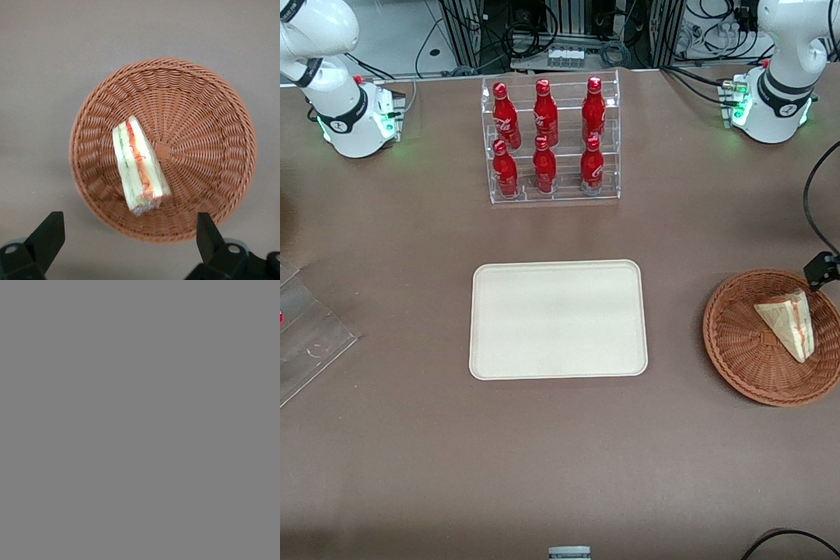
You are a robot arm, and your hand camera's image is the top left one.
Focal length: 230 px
Compared with the fingertips, the round reddish-brown wicker basket at pixel (x=206, y=105) sits off to the side by 0.112 m right.
Depth-wise, along the approach, the round reddish-brown wicker basket at pixel (x=206, y=105) lies in front of the fingers by 0.241 m.
In the gripper's frame, the round reddish-brown wicker basket at pixel (x=206, y=105) sits relative to its pointing line, up or down, at 0.078 m up.
